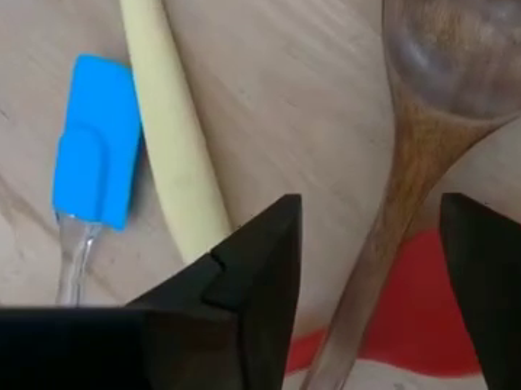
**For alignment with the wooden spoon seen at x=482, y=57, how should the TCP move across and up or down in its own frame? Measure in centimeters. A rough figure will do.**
3 cm right / 3 cm up

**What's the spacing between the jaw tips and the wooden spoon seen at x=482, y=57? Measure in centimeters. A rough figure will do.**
5 cm

